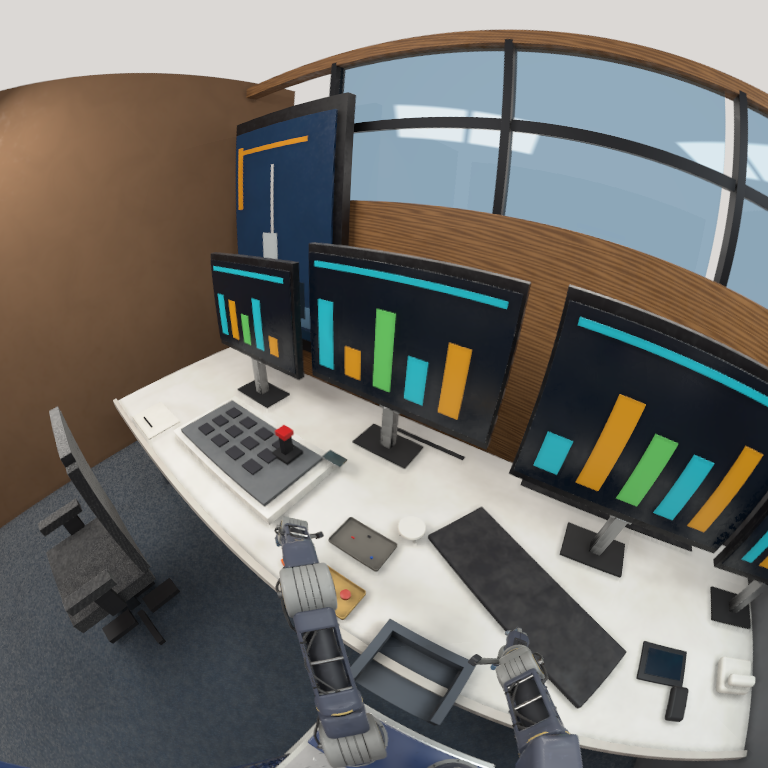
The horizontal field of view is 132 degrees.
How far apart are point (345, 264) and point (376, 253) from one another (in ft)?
0.499

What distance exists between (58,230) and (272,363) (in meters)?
1.947

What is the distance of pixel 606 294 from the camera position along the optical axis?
1407mm

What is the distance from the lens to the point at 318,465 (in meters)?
1.405

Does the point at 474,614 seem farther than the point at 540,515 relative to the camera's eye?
No

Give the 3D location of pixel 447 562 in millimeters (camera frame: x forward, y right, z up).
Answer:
(1065, 227, -638)

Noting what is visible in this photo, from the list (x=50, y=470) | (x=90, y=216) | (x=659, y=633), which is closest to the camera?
(x=659, y=633)

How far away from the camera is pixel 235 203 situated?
8.356ft

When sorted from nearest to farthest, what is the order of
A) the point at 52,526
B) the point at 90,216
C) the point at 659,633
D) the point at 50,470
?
1. the point at 659,633
2. the point at 52,526
3. the point at 90,216
4. the point at 50,470

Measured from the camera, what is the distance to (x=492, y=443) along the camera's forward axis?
7.183 ft

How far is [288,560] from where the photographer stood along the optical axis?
0.570m

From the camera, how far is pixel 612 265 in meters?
1.328

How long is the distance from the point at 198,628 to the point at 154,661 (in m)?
0.352

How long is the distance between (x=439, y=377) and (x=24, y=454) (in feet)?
10.119

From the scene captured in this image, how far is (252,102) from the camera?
2137mm

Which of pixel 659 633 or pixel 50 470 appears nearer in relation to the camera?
pixel 659 633

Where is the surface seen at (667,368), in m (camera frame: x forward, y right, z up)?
(0.684, 0.775, 0.042)

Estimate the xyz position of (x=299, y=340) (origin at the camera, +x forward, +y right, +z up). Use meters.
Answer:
(1.532, -0.398, 0.205)

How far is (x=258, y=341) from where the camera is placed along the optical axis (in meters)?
1.671

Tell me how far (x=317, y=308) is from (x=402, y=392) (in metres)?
0.532

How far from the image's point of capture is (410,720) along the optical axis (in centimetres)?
99.5

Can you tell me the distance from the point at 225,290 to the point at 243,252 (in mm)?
1160

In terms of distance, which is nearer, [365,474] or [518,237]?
[365,474]
